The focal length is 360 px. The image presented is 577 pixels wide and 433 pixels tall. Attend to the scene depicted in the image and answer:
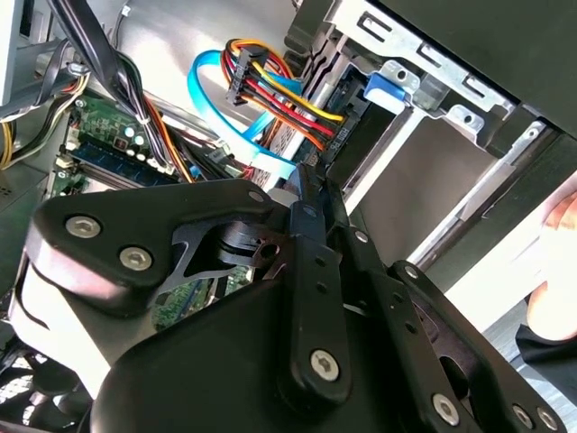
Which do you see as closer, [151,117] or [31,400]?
[151,117]

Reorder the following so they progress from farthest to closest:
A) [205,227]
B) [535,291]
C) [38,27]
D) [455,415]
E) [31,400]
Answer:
[535,291] → [31,400] → [38,27] → [205,227] → [455,415]

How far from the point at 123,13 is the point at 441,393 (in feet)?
1.02

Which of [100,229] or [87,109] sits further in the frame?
[87,109]

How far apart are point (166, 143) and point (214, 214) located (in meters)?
0.17

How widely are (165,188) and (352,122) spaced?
0.285 feet

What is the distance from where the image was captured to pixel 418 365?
72 mm

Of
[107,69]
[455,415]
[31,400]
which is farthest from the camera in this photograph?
[31,400]

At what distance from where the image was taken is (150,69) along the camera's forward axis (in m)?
0.29

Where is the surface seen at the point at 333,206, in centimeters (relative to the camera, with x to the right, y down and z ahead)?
(1.7, -0.3, 13.5)

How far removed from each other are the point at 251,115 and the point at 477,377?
0.873ft

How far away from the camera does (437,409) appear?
0.209ft

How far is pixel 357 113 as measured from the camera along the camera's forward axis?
0.16 meters

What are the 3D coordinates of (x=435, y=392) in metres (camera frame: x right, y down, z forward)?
(0.028, 0.034, 0.067)

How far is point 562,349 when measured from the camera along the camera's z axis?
1.896 ft

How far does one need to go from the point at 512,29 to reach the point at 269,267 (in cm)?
11.5

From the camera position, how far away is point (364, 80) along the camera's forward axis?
15.3 centimetres

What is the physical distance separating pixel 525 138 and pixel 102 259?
0.16 m

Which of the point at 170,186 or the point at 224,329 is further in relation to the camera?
the point at 170,186

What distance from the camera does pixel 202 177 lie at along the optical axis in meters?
0.28

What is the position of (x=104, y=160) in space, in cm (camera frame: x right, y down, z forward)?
(-15.1, -4.5, 29.2)

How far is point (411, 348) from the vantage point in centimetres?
7.6

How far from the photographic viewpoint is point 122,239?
0.242 ft
